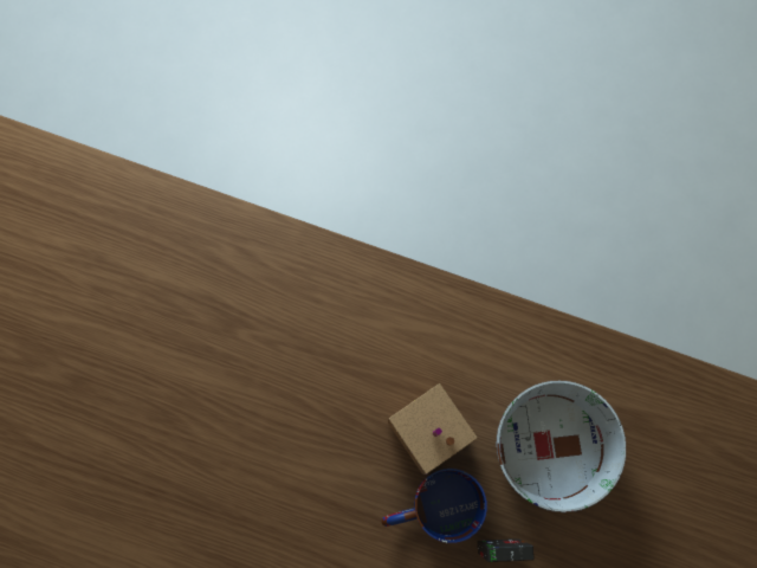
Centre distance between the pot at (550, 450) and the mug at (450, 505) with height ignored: 0.129 metres
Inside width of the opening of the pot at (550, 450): 0.128 metres
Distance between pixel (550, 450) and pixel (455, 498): 0.116 metres
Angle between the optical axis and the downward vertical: 12°
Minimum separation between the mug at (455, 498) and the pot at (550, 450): 0.027 metres
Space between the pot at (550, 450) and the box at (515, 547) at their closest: 0.038 metres
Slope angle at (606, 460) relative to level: 77°
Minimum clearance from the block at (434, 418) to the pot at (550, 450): 0.022 metres
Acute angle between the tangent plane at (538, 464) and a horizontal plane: 0°
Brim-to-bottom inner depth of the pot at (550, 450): 0.057 metres
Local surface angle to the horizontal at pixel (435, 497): 0°
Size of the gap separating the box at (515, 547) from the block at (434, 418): 0.090 metres
